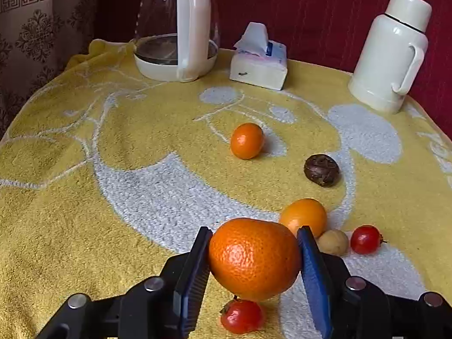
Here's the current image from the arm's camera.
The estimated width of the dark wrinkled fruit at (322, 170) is 42 mm.
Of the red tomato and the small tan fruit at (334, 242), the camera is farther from the small tan fruit.
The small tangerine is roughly 38 mm across.
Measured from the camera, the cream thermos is 409 mm away.
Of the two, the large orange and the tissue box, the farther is the tissue box.
